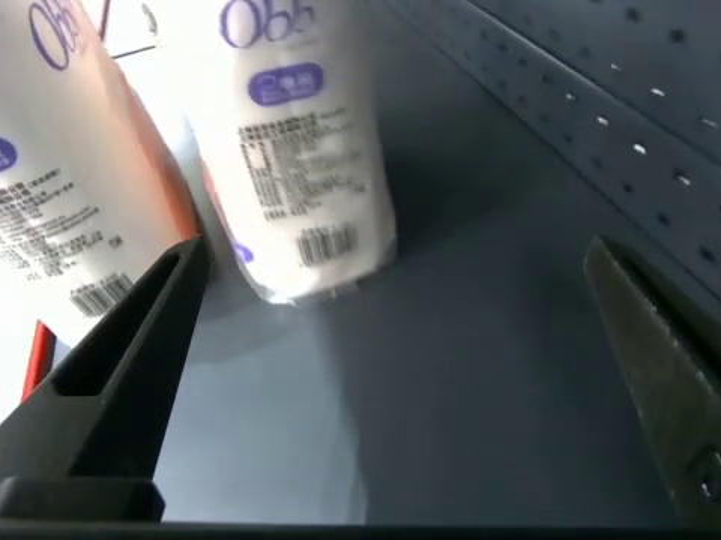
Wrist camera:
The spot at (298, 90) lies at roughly 6.6 in from the camera.
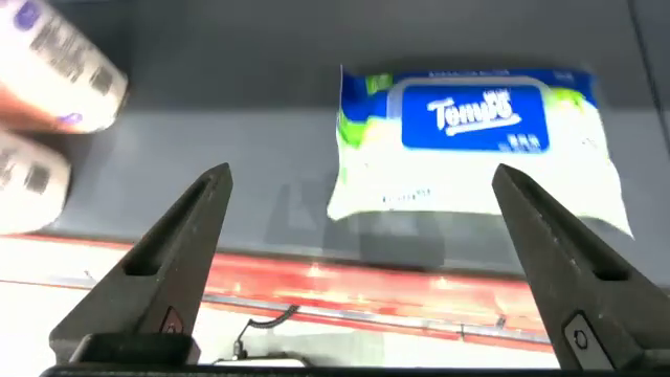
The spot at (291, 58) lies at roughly 14.0 in from the camera.
